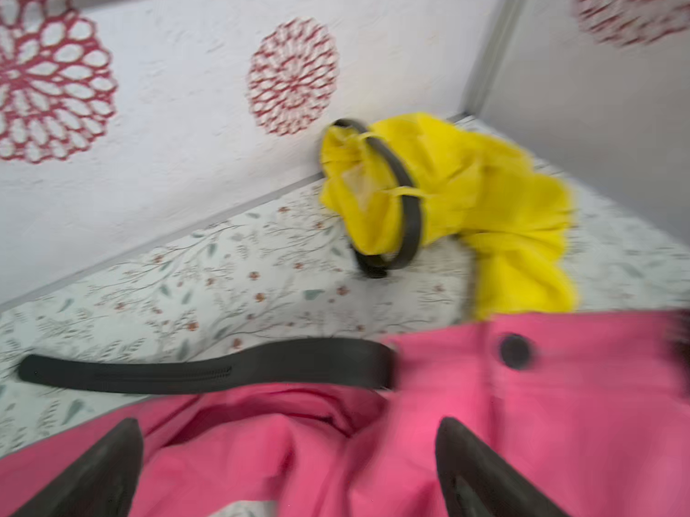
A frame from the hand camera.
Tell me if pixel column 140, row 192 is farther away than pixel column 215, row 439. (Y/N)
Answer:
Y
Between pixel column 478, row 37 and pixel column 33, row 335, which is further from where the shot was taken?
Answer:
pixel column 478, row 37
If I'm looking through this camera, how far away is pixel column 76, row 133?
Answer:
0.354 m
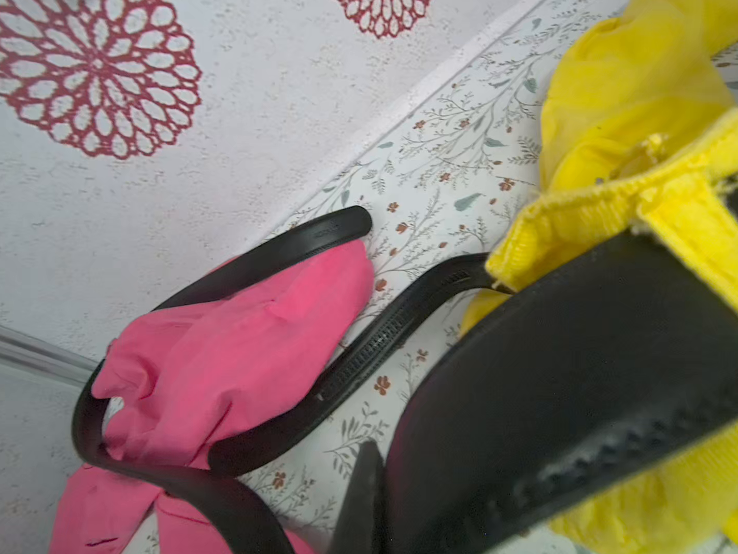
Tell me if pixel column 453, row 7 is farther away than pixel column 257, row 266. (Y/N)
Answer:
Y
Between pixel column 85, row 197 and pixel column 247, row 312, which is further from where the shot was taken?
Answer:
pixel column 85, row 197
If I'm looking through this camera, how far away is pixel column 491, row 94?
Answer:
0.445 m
